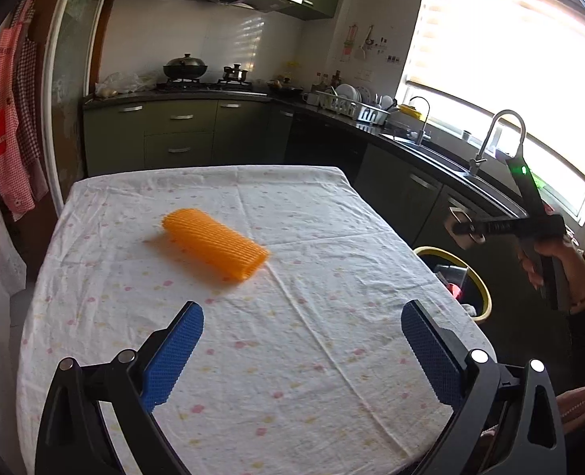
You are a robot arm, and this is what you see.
**So how far away from us is the point at 302,123 in this picture? Answer in a sentence.**
The range from the camera to the point at 302,123 is 1330 mm.

**Camera-to-point at 185,233 range? Answer in a sentence.**
The z-distance from the camera to the point at 185,233 is 283 mm.

**Need depth of the point at 192,380 from the camera. Answer in a sentence.**
The point at 192,380 lies at roughly 172 mm from the camera.

**How far does the camera sit from the point at 369,400? Answer in a sentence.**
From the viewpoint of this photo, the point at 369,400 is 185 mm away.

**Distance of the point at 369,400 relative to the point at 302,123? Answer in a sentence.**
In the real scene, the point at 302,123 and the point at 369,400 are separated by 1409 mm, point to point.

